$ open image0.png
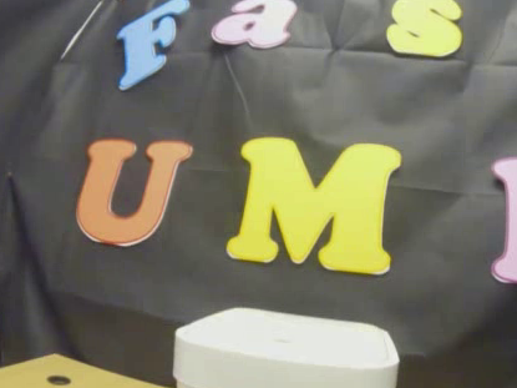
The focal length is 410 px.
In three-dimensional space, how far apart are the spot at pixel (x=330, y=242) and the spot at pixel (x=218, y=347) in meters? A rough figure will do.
about 0.53 m
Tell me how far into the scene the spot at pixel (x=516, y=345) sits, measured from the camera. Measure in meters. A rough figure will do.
about 0.61 m
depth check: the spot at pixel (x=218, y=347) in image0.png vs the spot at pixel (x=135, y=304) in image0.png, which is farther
the spot at pixel (x=135, y=304) in image0.png
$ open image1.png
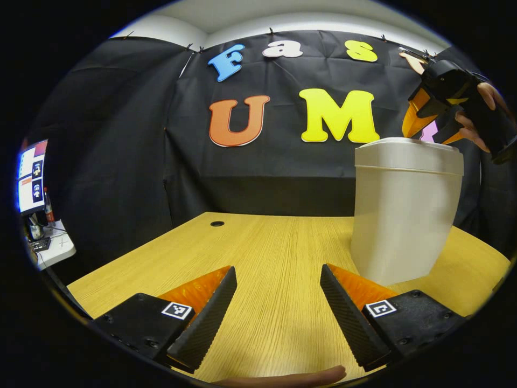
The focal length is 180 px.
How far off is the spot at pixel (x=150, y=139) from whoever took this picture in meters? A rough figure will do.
about 0.66 m
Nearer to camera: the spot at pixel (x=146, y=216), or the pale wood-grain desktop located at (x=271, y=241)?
the pale wood-grain desktop located at (x=271, y=241)
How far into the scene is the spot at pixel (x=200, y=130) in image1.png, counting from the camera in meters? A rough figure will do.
about 0.73 m
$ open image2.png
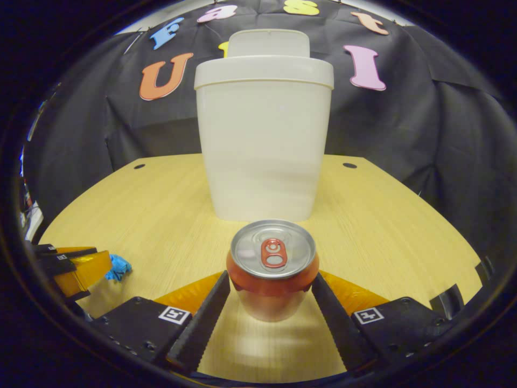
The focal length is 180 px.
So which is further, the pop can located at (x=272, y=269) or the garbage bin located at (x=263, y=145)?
the garbage bin
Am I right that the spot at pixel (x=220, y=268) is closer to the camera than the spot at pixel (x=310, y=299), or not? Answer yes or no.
no
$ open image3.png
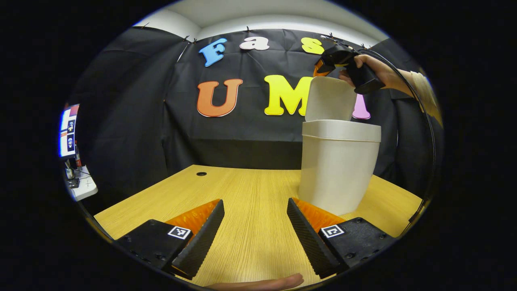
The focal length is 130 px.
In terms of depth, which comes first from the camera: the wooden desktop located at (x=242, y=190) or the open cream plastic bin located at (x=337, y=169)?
the open cream plastic bin
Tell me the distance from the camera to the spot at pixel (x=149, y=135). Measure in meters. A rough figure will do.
about 0.57 m
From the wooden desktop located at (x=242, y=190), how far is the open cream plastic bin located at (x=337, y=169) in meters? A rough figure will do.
about 0.33 m
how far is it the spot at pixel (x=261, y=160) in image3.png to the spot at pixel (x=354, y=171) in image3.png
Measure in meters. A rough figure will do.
about 0.52 m
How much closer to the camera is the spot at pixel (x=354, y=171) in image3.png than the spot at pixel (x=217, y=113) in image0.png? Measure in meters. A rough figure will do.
0.75 m
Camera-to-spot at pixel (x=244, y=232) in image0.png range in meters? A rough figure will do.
about 0.86 m
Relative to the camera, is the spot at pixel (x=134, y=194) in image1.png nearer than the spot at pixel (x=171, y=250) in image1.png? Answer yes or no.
no
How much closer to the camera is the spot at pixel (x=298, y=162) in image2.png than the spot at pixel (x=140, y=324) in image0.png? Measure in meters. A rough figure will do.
0.62 m
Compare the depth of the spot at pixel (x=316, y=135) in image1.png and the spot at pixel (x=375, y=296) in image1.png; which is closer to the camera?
the spot at pixel (x=375, y=296) in image1.png
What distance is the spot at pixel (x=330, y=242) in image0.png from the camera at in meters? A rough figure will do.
about 0.80 m
